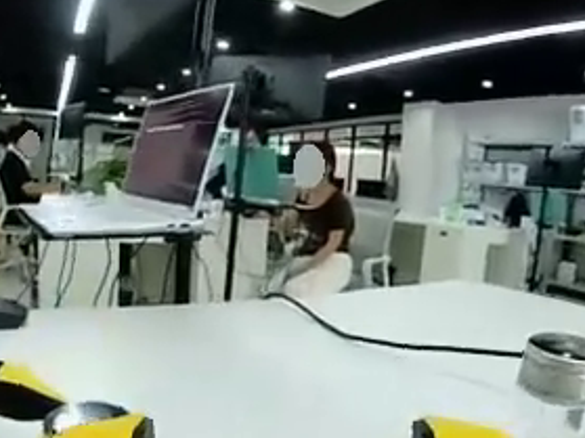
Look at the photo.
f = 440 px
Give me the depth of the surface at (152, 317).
22.8 inches
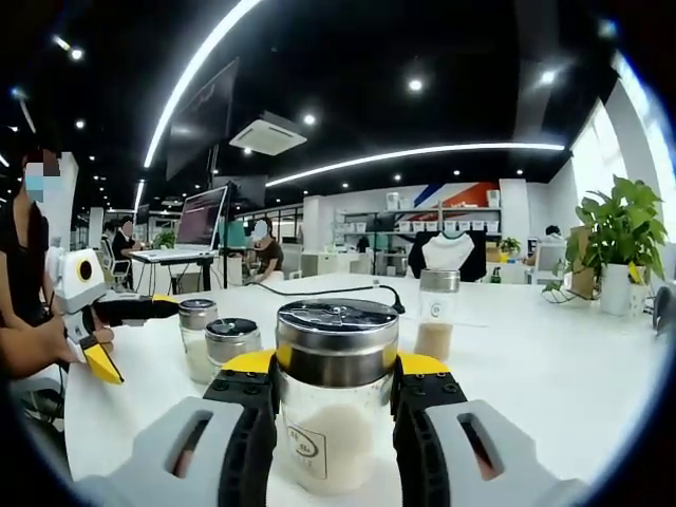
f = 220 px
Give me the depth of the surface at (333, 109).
109.3 inches
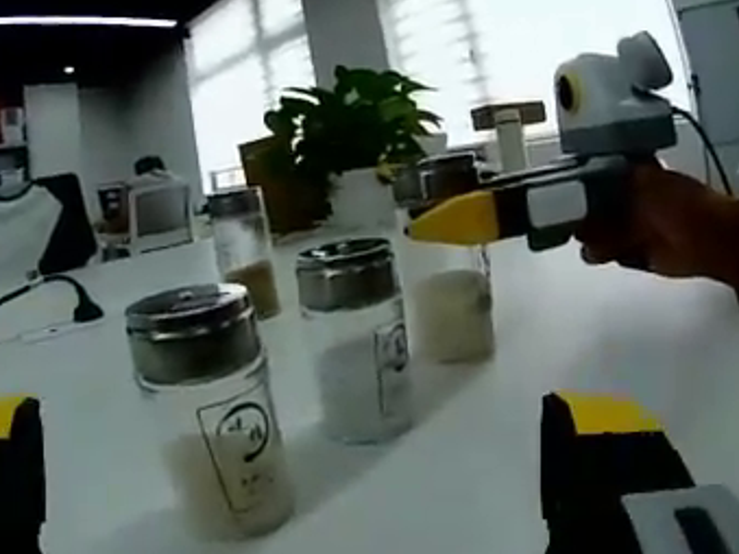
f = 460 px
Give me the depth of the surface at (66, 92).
159.4 inches
